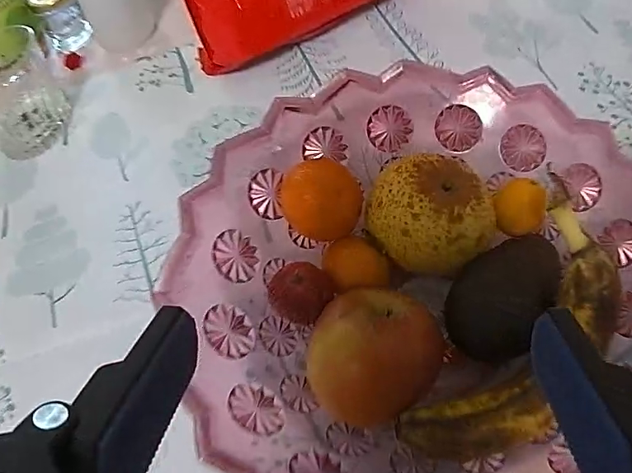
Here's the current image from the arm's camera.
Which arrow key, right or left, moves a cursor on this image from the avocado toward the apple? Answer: left
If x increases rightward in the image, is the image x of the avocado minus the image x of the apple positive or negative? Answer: positive
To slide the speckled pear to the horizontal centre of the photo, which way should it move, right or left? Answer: left
